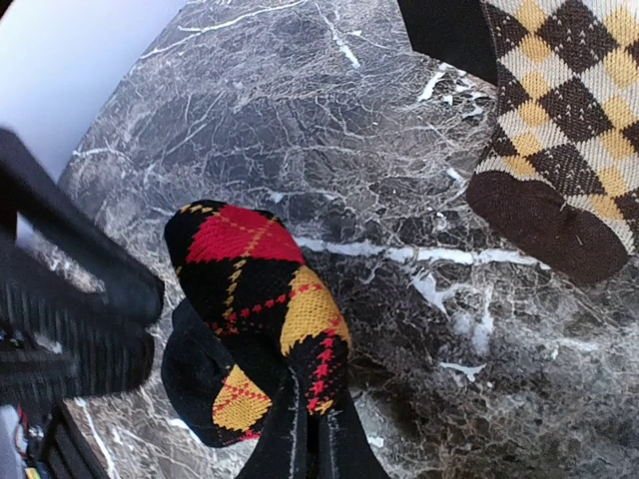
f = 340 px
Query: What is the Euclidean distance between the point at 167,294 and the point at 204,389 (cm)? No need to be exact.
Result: 8cm.
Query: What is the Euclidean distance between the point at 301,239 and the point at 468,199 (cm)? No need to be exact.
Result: 8cm.
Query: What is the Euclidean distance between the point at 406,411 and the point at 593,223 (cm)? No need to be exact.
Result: 10cm.
